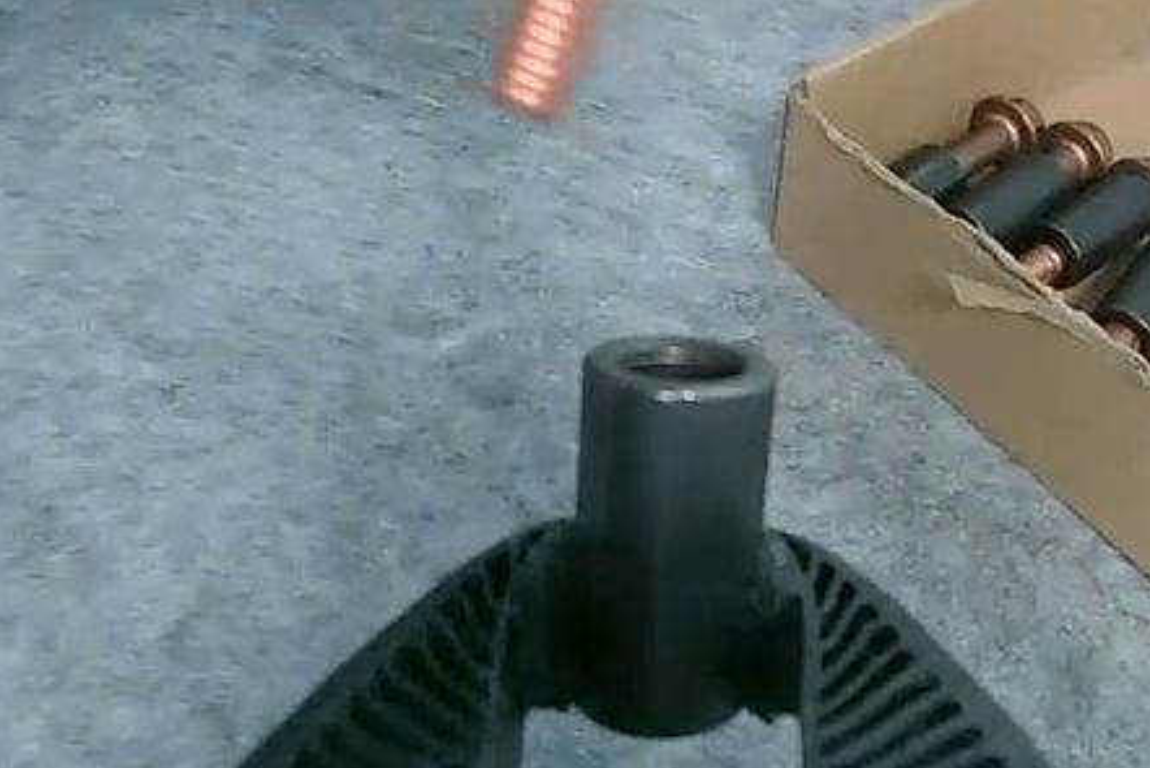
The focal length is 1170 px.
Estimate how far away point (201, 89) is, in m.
0.312
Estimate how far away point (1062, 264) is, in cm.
28.4
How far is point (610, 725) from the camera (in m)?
0.114
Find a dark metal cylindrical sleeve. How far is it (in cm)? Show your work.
Pixel: (667, 550)
Edges: (662, 736), (675, 340)
Span in the image = sqrt((675 - 662)^2 + (736 - 340)^2) = 396 px
Actual span ≈ 3.8 cm
Depth = focal length * actual span / span in the image = 1170 * 3.8 / 396 = 11.2 cm
